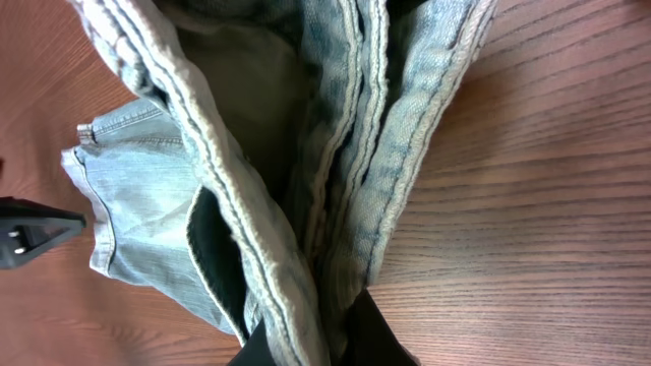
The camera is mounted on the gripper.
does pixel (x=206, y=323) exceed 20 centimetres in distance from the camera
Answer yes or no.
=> yes
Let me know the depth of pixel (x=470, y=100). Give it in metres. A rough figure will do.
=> 0.21 metres
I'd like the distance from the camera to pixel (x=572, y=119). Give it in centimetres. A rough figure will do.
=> 18 centimetres
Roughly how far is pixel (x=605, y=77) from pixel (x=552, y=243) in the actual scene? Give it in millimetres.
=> 99 millimetres
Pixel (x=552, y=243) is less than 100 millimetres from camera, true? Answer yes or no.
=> no
